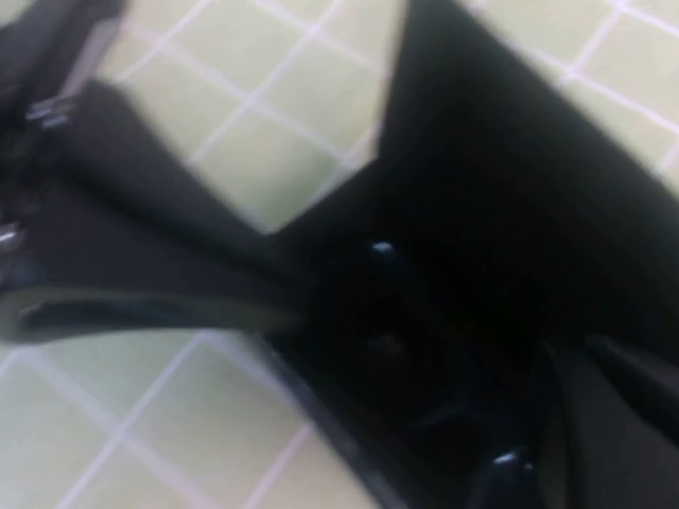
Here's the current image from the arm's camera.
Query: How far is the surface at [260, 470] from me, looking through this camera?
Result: Approx. 19.7 centimetres
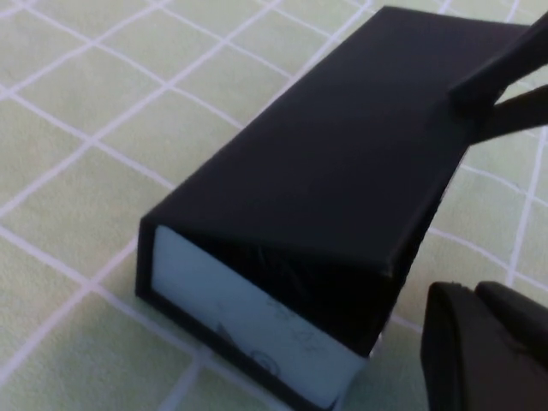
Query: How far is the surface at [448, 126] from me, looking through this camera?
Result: Approx. 15.9 centimetres
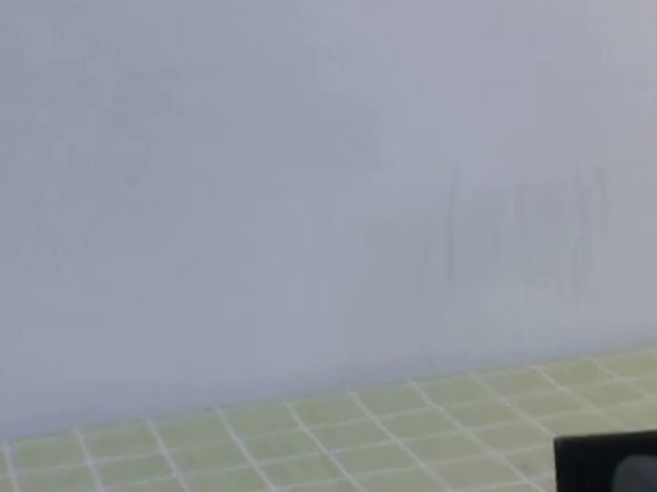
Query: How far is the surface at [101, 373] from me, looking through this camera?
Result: Approx. 77.1 centimetres
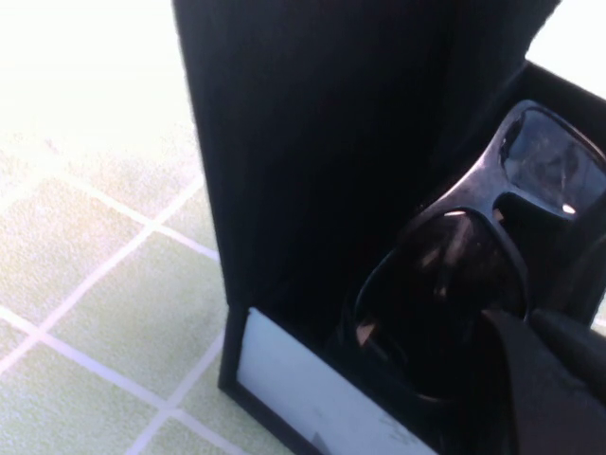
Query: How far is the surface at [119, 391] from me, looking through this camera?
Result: Approx. 14.3 centimetres
